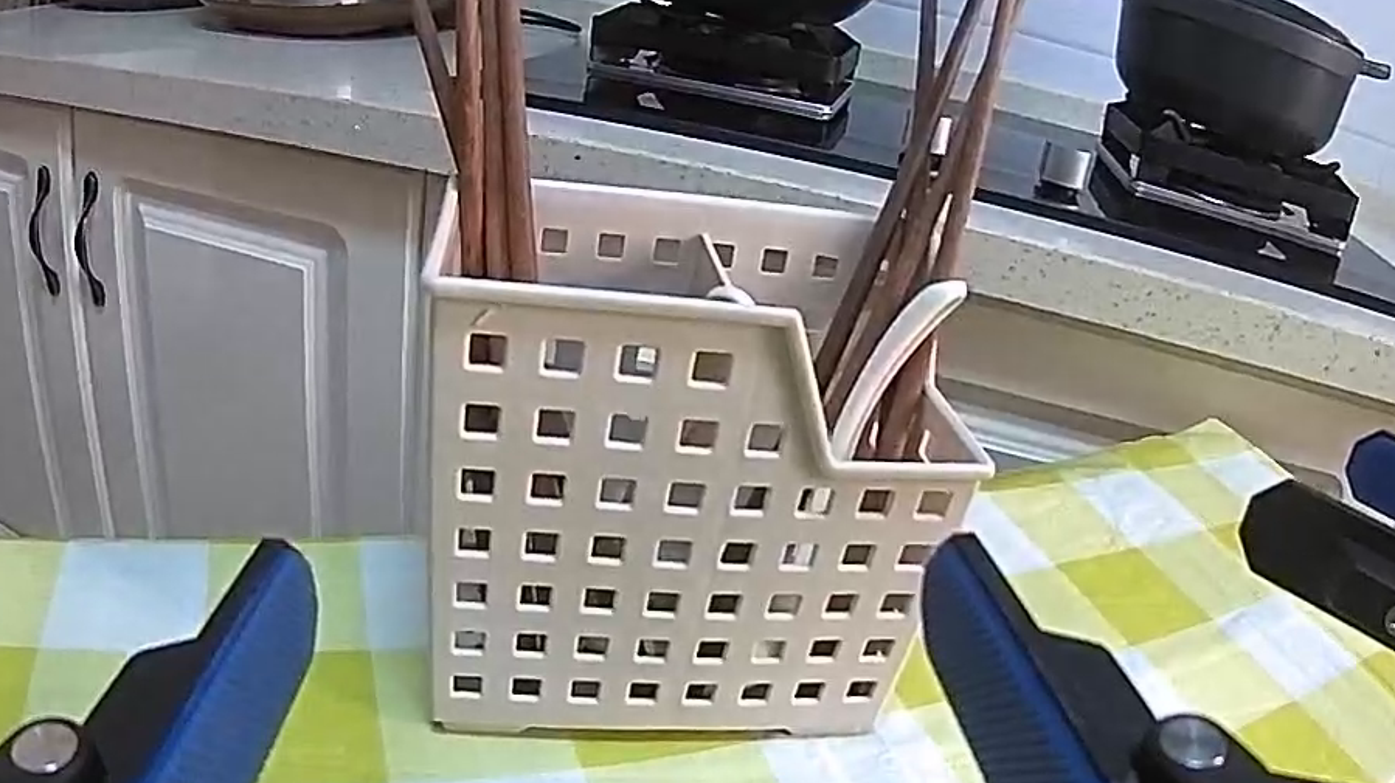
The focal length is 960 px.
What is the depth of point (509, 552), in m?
0.235
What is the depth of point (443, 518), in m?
0.229
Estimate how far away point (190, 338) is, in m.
0.782
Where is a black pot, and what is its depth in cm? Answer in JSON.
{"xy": [1214, 53], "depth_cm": 63.2}
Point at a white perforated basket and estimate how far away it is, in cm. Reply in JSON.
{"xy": [654, 543], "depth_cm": 23.7}
